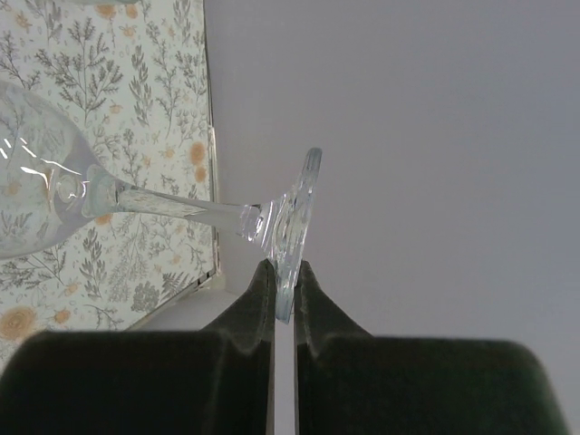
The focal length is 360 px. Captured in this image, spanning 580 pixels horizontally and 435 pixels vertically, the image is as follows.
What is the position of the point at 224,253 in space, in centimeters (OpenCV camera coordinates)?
(-14.4, 6.9, 77.8)

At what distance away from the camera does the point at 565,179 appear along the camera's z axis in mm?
446

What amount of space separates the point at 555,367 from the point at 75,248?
0.707 metres

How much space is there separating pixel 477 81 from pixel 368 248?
0.294m

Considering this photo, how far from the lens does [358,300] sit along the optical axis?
654 mm

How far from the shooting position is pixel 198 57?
57.4cm

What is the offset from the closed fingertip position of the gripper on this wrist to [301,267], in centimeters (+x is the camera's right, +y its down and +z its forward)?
(0.5, -0.2, -1.9)

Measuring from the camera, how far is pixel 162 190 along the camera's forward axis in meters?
0.572

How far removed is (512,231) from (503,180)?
75mm

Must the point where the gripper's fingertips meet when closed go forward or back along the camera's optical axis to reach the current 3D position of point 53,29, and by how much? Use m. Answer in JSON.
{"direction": "forward", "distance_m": 0.227}

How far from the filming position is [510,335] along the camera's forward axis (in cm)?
54.6

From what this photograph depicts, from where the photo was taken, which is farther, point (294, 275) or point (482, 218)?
point (482, 218)

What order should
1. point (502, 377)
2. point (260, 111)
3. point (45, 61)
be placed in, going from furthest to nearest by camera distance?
1. point (260, 111)
2. point (45, 61)
3. point (502, 377)

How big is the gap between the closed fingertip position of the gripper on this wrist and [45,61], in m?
0.395

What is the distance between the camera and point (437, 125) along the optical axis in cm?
49.0

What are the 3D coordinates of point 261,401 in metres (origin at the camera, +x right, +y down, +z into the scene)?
(-0.005, 0.031, 0.061)

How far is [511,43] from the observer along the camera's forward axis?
1.381ft

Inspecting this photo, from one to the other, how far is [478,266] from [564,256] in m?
0.105

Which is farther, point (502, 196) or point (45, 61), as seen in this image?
point (502, 196)

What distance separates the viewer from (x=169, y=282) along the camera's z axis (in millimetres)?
638

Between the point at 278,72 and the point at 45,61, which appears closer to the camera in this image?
the point at 45,61

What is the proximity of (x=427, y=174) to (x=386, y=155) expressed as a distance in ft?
0.215

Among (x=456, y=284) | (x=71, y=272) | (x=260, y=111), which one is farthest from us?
(x=260, y=111)

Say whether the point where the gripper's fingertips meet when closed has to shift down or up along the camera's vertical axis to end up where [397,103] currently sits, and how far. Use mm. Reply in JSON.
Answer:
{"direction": "up", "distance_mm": 186}

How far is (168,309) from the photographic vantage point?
2.185 ft

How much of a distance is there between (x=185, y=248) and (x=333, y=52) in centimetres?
41.8

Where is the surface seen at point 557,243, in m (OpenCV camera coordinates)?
(0.360, 0.029, 0.474)
